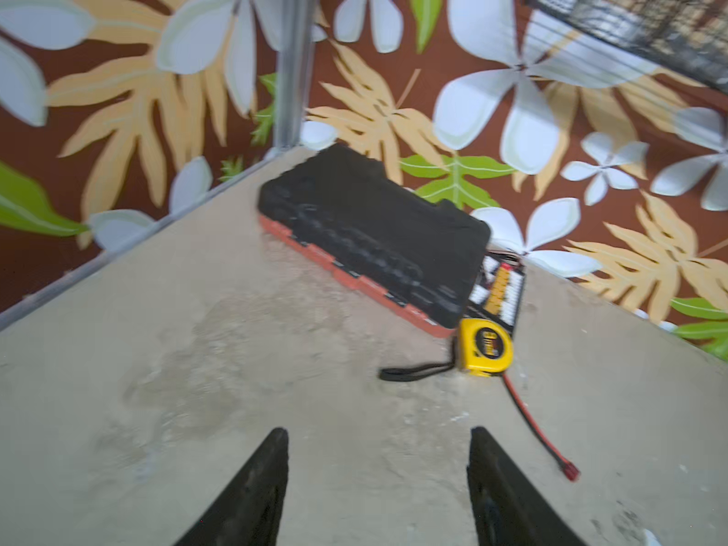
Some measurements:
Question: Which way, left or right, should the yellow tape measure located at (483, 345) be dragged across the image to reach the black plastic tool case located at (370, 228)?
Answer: Left

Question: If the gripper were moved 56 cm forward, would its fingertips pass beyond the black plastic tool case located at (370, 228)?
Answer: Yes

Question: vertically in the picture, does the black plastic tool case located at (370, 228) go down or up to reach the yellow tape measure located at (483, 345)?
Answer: Down

